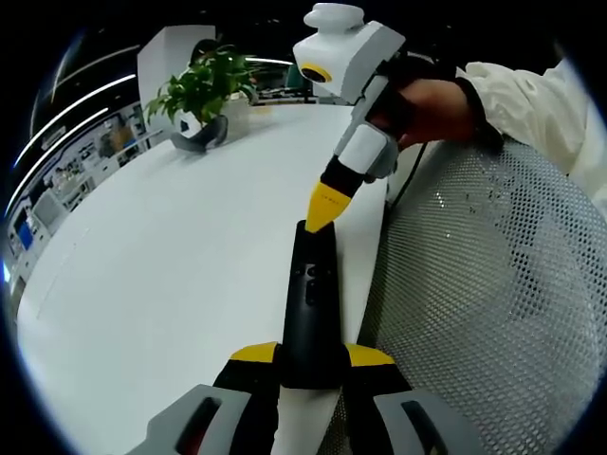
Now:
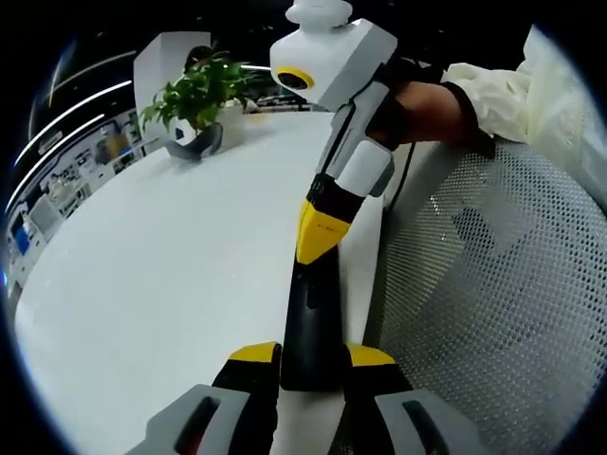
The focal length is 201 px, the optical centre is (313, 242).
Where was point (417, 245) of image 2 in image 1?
[418, 241]
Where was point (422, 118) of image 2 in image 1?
[425, 115]
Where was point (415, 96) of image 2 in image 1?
[420, 90]
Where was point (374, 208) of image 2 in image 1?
[375, 199]
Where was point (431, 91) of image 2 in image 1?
[435, 86]
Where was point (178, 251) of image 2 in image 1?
[183, 243]
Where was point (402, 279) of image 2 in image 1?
[402, 274]
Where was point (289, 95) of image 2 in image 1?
[295, 87]
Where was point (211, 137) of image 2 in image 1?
[216, 130]
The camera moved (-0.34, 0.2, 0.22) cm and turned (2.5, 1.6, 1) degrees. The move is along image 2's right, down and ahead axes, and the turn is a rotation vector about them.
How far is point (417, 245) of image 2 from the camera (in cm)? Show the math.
In image 1: (418, 241)
Lens distortion: too large to triangulate
Depth by eye ~ 16.0 cm
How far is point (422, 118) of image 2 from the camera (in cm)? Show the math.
In image 1: (425, 115)
Lens distortion: too large to triangulate
Depth by eye ~ 10.9 cm
